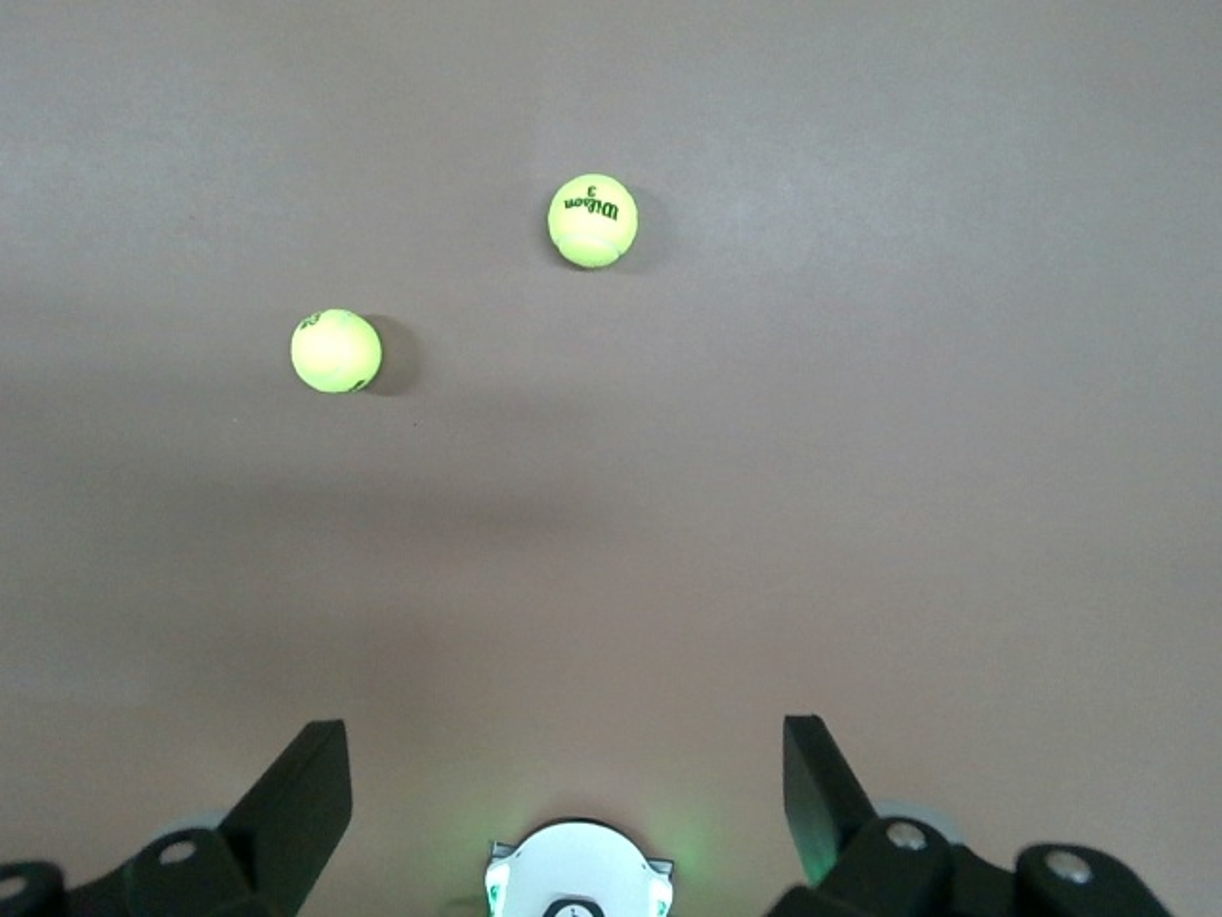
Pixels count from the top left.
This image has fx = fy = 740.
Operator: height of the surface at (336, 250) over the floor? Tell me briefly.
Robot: Its height is 0.0 cm.
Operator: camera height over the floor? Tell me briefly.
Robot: It's 62.7 cm up.
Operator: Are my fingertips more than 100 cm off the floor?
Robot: nope
